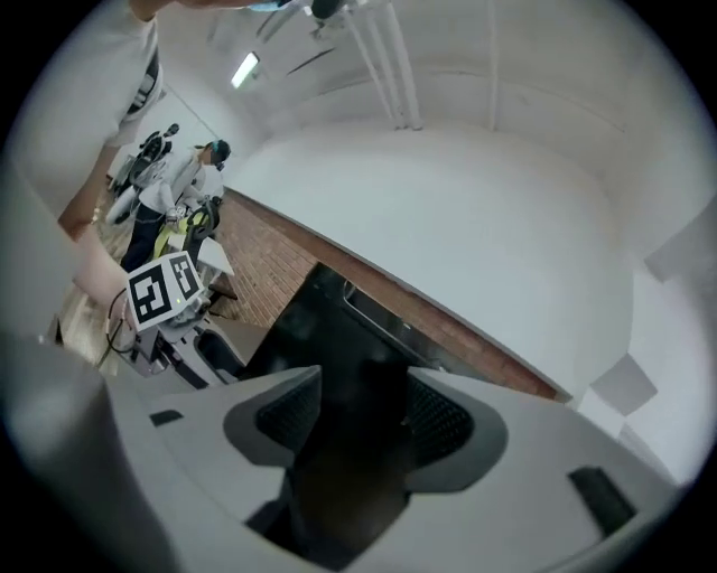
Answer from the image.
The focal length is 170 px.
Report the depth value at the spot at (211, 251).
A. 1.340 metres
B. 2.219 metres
A
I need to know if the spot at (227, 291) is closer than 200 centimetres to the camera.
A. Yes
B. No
A
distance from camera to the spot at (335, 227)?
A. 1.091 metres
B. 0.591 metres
A
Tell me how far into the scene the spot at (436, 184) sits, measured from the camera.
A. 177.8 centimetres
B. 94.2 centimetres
B
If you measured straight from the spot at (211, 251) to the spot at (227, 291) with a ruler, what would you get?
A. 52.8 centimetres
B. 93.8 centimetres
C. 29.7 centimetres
A
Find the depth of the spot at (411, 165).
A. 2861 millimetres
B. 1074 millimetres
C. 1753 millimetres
B
